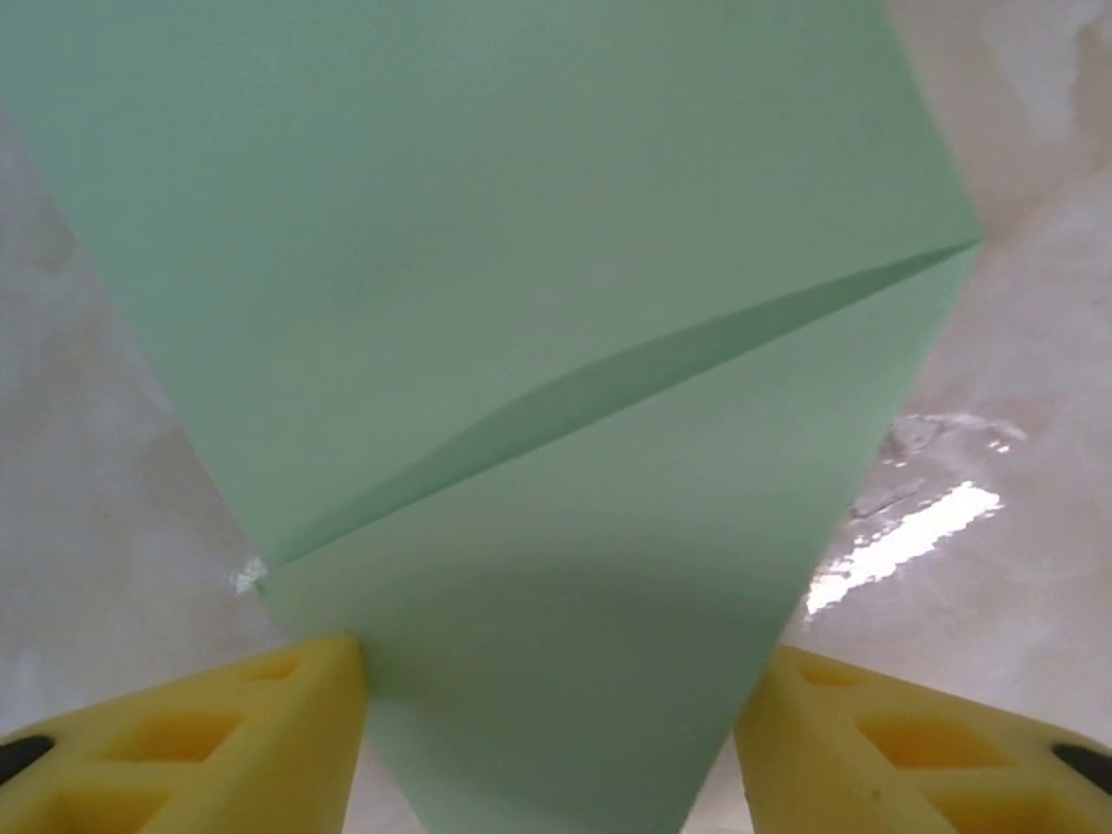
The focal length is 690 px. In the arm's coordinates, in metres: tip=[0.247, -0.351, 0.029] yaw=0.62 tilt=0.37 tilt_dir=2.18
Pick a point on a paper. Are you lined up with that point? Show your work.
Paper: at (534, 308)
Where the gripper would land: (550, 672)
Gap right in the picture ≈ -0.003 m
Gap up in the picture ≈ 0.050 m
Picture right, in the arm's axes = (cos(yaw), sin(yaw)) = (cos(0.62), sin(0.62)) = (0.814, 0.581)
Picture up, in the arm's axes = (-sin(yaw), cos(yaw)) = (-0.581, 0.814)
Move = gap right * picture right + gap up * picture up = -0.003 * (0.814, 0.581) + 0.050 * (-0.581, 0.814) = (-0.031, 0.039) m
Goal = tip + move = (0.247, -0.351) + (-0.031, 0.039) = (0.216, -0.312) m
Length of the move = sqrt((-0.031)^2 + 0.039^2) = 0.050 m
Lined up (within 0.02 m)? 0.050 >= 0.02, so no
